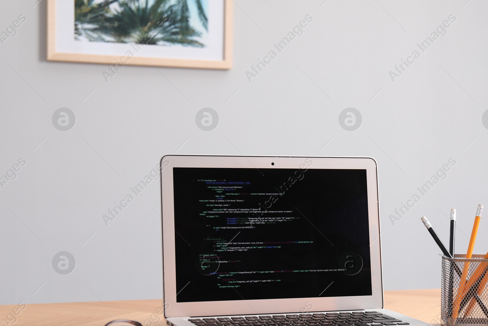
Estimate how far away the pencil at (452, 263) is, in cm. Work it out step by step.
Edges: (452, 208), (451, 315)
Actual size across the view ≈ 16.5 cm
Size in pixels = √((452 − 451)² + (315 − 208)²) = 107 px
Focal length ≈ 500 px
Distance from the camera = focal length × actual size ÷ size in pixels = 500 × 16.5 ÷ 107 = 77.1 cm
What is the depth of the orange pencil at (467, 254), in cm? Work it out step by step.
Edges: (481, 204), (453, 318)
Actual size across the view ≈ 17.8 cm
Size in pixels = √((481 − 453)² + (318 − 204)²) = 117 px
Distance from the camera = focal length × actual size ÷ size in pixels = 500 × 17.8 ÷ 117 = 76.1 cm
